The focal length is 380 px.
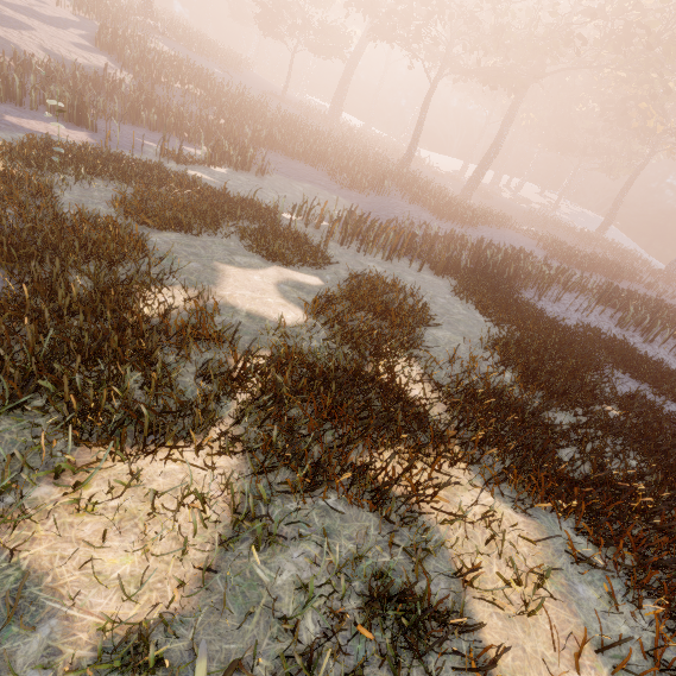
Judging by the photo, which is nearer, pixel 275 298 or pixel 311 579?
pixel 311 579

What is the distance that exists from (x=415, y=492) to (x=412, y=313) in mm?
5541

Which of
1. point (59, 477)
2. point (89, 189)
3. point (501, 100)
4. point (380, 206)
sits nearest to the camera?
point (59, 477)

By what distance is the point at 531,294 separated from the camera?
1623 centimetres

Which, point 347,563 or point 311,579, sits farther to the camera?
point 347,563

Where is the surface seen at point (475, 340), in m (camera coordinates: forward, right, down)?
(9.55, 3.47, 0.07)

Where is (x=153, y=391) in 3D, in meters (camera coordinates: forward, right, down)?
(4.67, -2.26, 0.66)

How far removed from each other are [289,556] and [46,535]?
196 cm

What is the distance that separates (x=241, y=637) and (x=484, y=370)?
6806mm

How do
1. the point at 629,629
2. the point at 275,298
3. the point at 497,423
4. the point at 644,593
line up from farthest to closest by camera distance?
1. the point at 275,298
2. the point at 497,423
3. the point at 644,593
4. the point at 629,629

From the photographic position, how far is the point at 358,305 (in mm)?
8280

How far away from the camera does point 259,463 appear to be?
425cm

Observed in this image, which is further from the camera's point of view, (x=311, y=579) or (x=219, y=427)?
(x=219, y=427)

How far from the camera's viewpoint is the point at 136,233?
26.6 ft

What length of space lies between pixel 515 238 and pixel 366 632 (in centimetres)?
3570

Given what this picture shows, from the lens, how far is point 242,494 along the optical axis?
152 inches

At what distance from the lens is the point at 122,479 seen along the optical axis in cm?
359

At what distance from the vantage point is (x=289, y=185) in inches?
801

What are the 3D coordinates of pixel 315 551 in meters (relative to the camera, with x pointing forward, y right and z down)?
(3.59, -0.21, 2.03)

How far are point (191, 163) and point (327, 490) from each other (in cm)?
1576

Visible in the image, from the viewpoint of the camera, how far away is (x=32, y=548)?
2892 mm

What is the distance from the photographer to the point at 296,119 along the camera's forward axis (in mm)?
30909

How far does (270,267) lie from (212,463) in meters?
6.02
